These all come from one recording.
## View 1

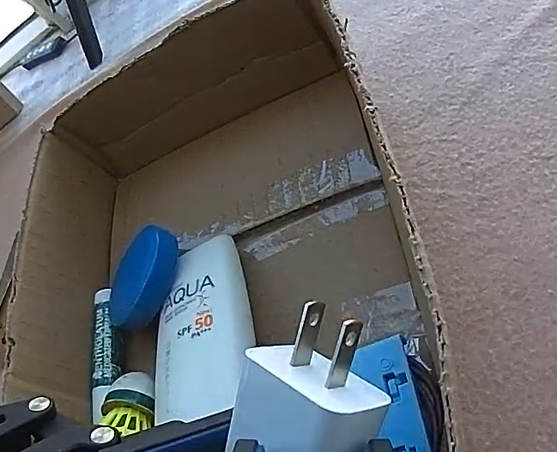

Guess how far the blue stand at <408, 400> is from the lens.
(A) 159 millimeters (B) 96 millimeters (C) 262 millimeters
(A)
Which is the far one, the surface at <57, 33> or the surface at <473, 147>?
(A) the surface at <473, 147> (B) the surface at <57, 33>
(B)
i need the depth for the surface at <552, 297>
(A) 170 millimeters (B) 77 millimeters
(A)
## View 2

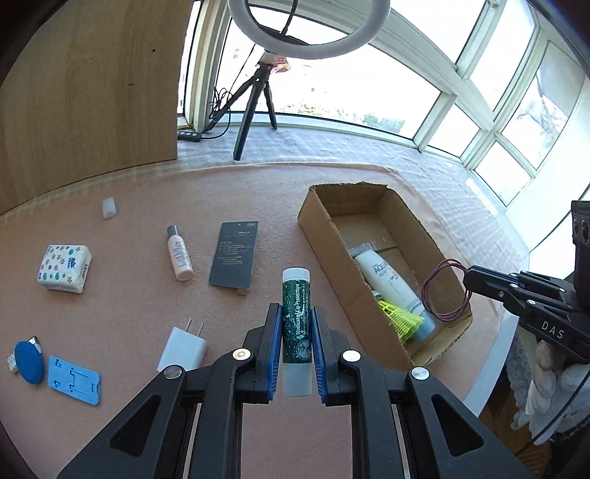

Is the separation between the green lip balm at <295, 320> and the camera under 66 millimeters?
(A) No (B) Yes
(A)
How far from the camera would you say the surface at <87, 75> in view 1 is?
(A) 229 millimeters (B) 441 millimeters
(B)
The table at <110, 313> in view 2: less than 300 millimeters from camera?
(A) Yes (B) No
(A)
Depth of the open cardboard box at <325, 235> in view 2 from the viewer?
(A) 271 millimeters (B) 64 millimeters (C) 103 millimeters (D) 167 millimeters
(A)
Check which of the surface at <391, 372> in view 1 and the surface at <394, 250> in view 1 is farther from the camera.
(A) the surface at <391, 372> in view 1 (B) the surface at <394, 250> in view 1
(B)
